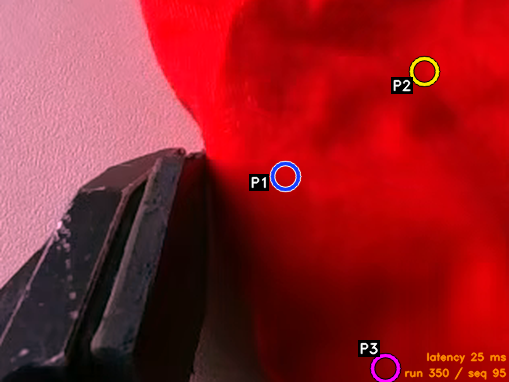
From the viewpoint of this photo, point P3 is 9.0 cm away.
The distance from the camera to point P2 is 11.4 cm.
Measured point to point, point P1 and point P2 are 3.6 cm apart.
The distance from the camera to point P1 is 9.8 cm.
